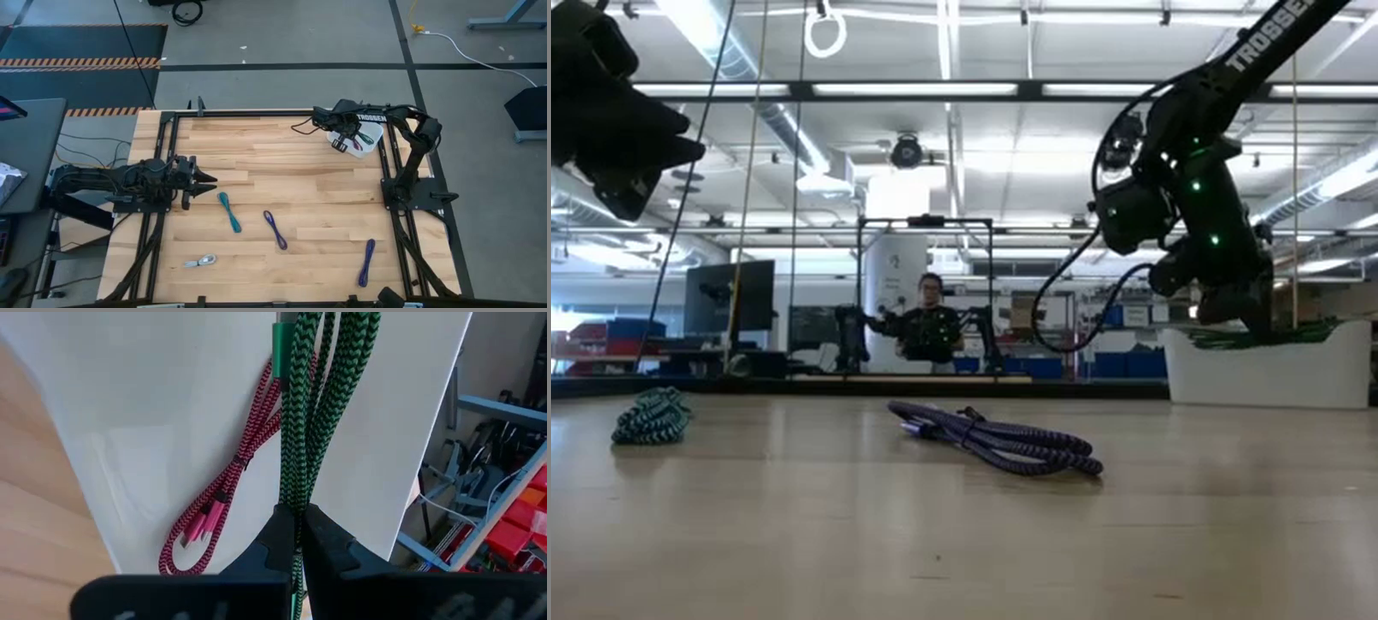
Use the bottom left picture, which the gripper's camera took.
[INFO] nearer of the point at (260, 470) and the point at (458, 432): the point at (260, 470)
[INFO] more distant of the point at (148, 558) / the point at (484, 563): the point at (484, 563)
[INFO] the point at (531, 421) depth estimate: 2081 mm
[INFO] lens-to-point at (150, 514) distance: 166 mm
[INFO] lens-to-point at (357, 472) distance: 173 mm
